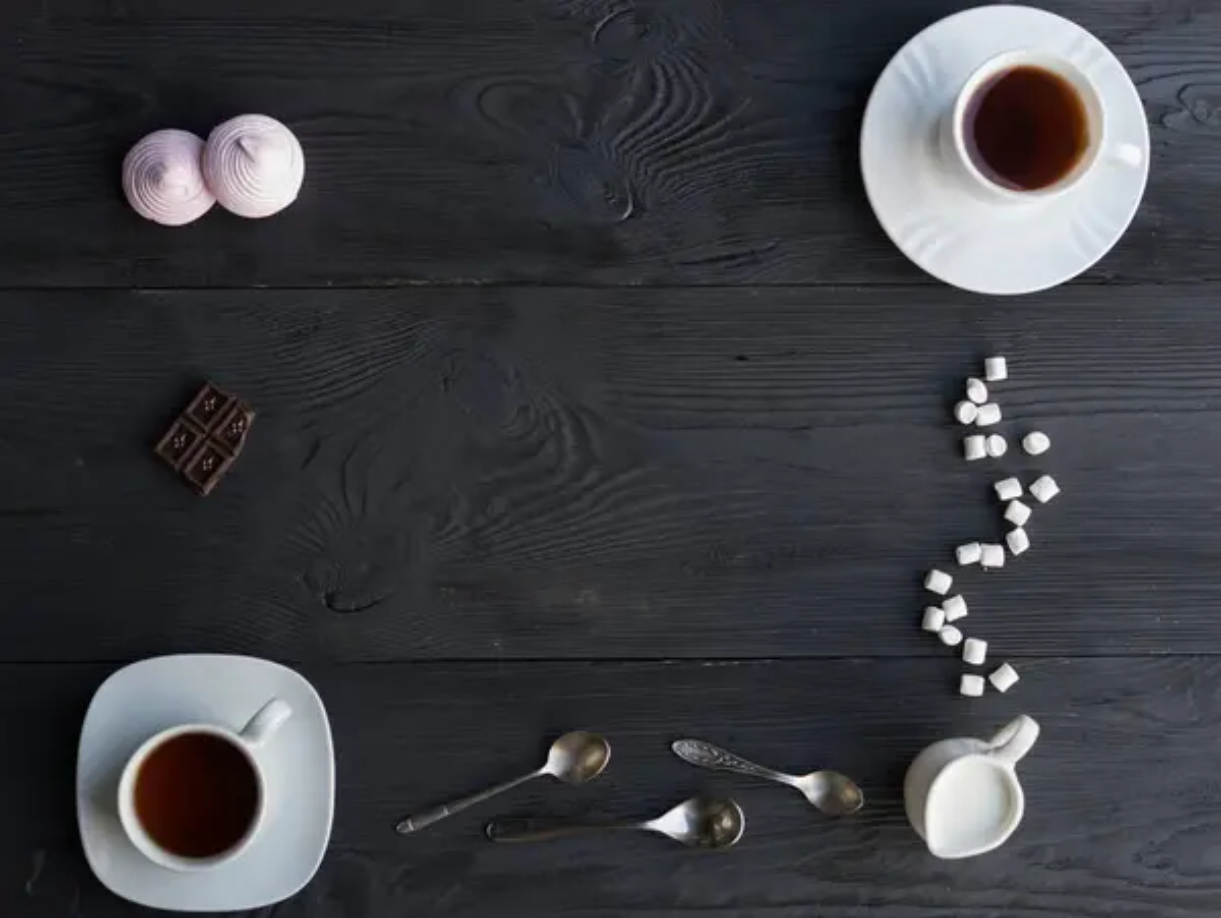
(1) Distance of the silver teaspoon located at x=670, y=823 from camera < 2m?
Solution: Yes
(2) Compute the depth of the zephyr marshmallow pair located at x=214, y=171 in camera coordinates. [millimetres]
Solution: It's roughly 1059mm from the lens.
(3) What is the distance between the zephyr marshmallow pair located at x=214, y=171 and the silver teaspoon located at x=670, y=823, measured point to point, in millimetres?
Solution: I'd say 409mm.
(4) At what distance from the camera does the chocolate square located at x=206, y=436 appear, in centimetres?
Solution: Roughly 108.2cm.
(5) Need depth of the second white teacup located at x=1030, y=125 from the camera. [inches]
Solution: That's 41.8in.
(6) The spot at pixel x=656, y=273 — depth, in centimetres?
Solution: Looks like 110.3cm.
